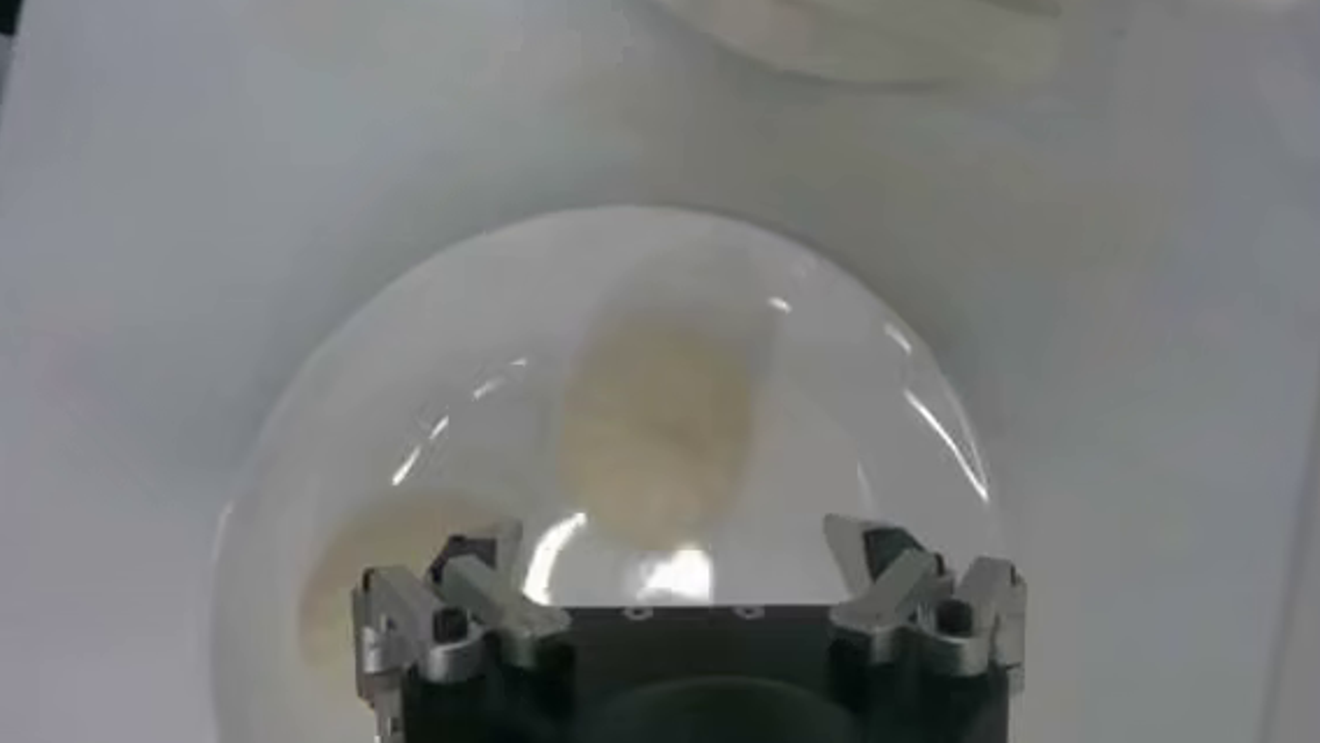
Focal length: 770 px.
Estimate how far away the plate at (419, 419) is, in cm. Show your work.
True span ≈ 27.8 cm
Edges: (214, 577), (912, 334)
Apparent span = √((912 − 214)² + (577 − 334)²) = 739 px
Depth = focal length × true span / apparent span = 770 × 27.8 / 739 = 29.0 cm
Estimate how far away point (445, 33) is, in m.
0.29
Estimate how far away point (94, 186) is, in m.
0.27
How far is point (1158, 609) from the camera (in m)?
0.33
